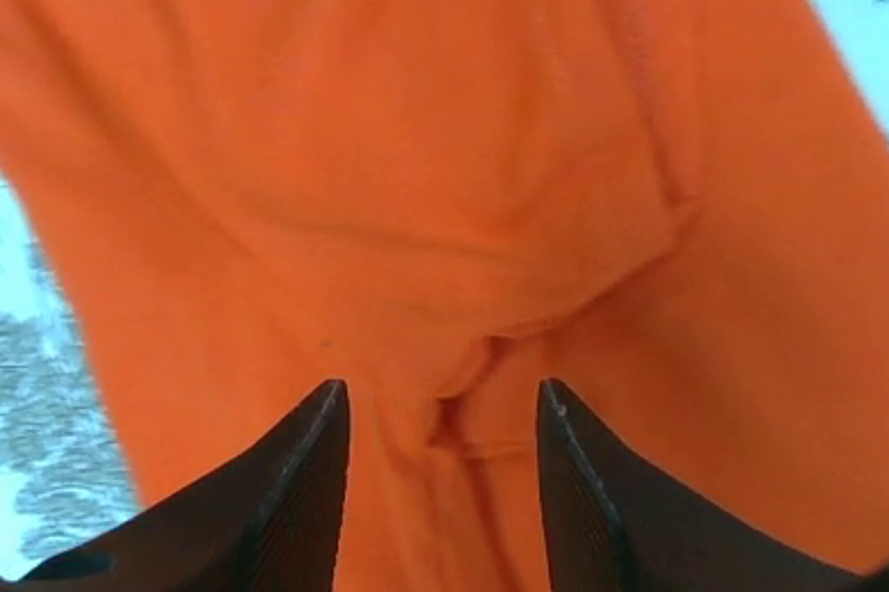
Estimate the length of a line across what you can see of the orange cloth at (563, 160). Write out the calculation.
True size: about 20.7 cm
Opposite edges: (104, 391), (823, 30)
Size in pixels = sqrt((823 - 104)^2 + (391 - 30)^2) = 805 px
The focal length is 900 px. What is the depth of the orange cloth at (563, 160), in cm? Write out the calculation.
Depth = focal length * true size / size in pixels = 900 * 20.7 / 805 = 23.1 cm
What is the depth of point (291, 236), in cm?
23.3
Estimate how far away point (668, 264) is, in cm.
21.4
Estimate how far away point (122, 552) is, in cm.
7.9
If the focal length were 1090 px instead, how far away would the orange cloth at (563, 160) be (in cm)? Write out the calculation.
Depth = focal length * true size / size in pixels = 1090 * 20.7 / 805 = 28.0 cm
